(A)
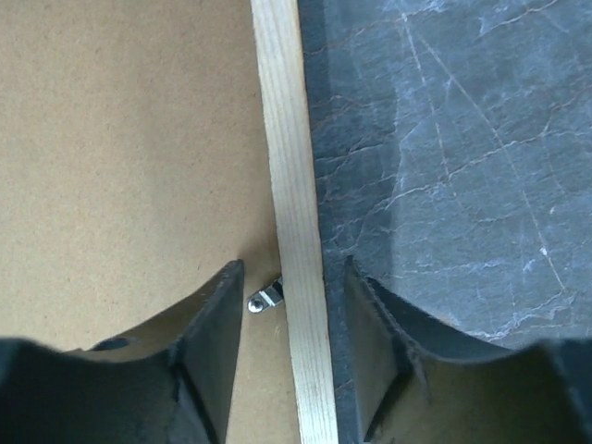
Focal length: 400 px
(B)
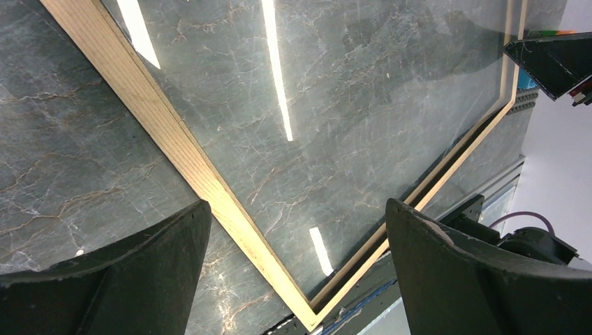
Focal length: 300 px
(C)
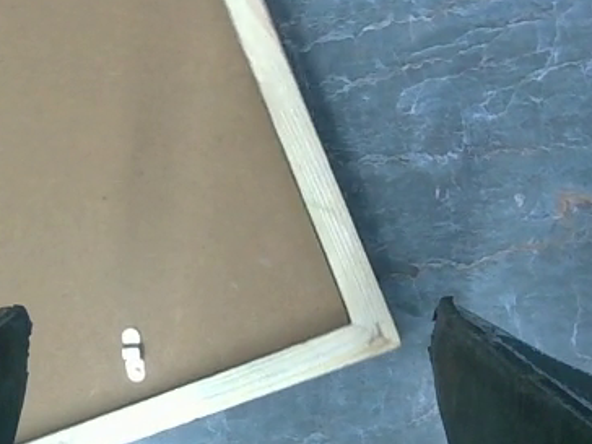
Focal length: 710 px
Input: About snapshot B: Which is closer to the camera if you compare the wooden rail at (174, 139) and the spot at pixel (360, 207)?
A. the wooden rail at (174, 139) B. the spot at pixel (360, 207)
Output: A
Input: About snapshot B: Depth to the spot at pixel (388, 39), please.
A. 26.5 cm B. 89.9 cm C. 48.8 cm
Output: A
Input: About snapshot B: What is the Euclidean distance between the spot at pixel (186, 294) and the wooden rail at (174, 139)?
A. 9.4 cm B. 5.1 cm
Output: A
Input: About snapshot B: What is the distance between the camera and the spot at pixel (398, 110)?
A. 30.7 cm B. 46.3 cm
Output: A
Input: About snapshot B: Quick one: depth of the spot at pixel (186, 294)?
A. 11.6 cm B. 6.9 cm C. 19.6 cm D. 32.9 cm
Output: A
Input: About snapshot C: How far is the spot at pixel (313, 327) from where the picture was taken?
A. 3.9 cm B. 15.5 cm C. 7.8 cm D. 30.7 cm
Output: D
